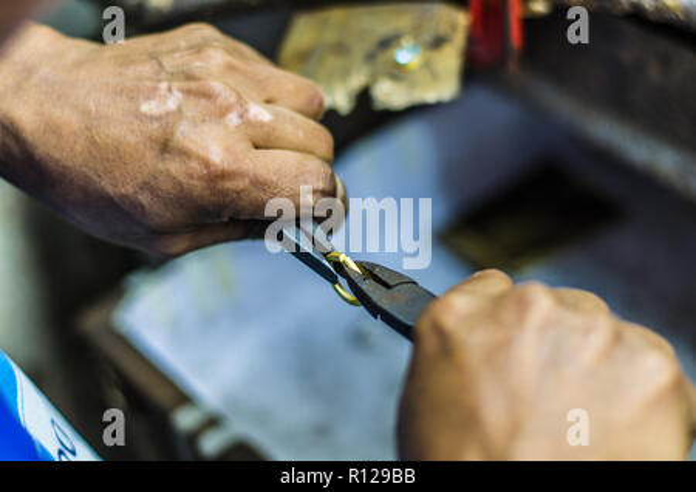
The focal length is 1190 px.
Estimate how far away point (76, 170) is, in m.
0.473
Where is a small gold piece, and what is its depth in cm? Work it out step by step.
Pixel: (350, 265)
Endpoints: (336, 251), (353, 305)
Size in pixels = √((353 − 336)² + (305 − 251)²) = 57 px
Real size ≈ 2.1 cm
Depth = focal length × real size / size in pixels = 1190 × 2.1 / 57 = 43.8 cm
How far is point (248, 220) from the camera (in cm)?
48.4
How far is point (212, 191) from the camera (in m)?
0.463
